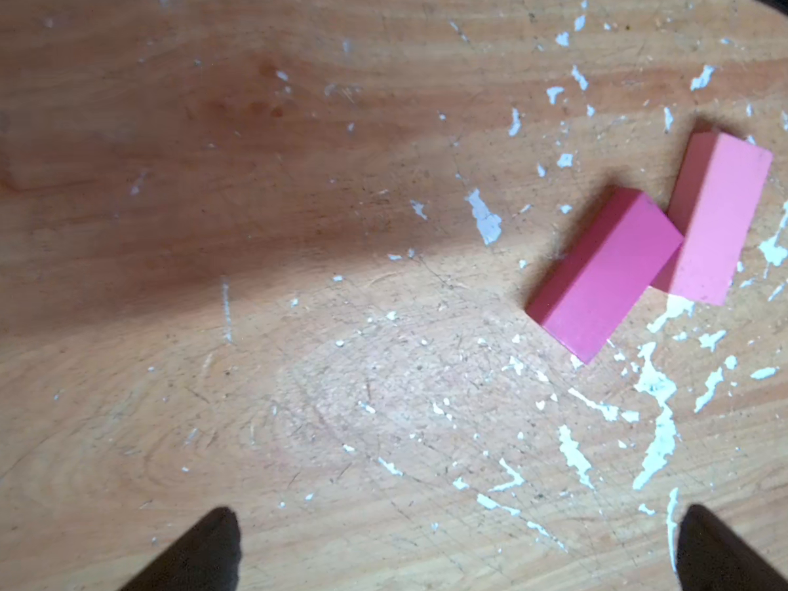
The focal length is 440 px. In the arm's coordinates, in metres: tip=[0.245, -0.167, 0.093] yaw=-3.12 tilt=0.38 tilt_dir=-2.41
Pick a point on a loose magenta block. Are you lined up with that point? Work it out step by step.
Loose magenta block: pixel (605, 274)
Spot straight below the gripper: (399, 376)
Offset right in the picture ≈ 0.075 m
Offset up in the picture ≈ 0.035 m
Picture right, in the arm's axes = (cos(yaw), sin(yaw)) = (cos(-3.12), sin(-3.12)) = (-1.000, -0.022)
Picture up, in the arm's axes = (-sin(yaw), cos(yaw)) = (0.022, -1.000)
Move = offset right * picture right + offset up * picture up = 0.075 * (-1.000, -0.022) + 0.035 * (0.022, -1.000) = (-0.074, -0.037) m
New position = tip + move = (0.245, -0.167) + (-0.074, -0.037) = (0.171, -0.204) m
Length of the move = sqrt((-0.074)^2 + (-0.037)^2) = 0.083 m
Lined up (within 0.02 m)? 0.083 >= 0.02, so no
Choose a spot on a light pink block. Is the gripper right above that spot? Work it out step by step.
Light pink block: pixel (714, 219)
Spot straight below the gripper: (399, 376)
Offset right in the picture ≈ 0.121 m
Offset up in the picture ≈ 0.053 m
Picture right, in the arm's axes = (cos(yaw), sin(yaw)) = (cos(-3.12), sin(-3.12)) = (-1.000, -0.022)
Picture up, in the arm's axes = (-sin(yaw), cos(yaw)) = (0.022, -1.000)
Move = offset right * picture right + offset up * picture up = 0.121 * (-1.000, -0.022) + 0.053 * (0.022, -1.000) = (-0.120, -0.056) m
New position = tip + move = (0.245, -0.167) + (-0.120, -0.056) = (0.125, -0.223) m
Length of the move = sqrt((-0.120)^2 + (-0.056)^2) = 0.132 m
Lined up (within 0.02 m)? 0.132 >= 0.02, so no
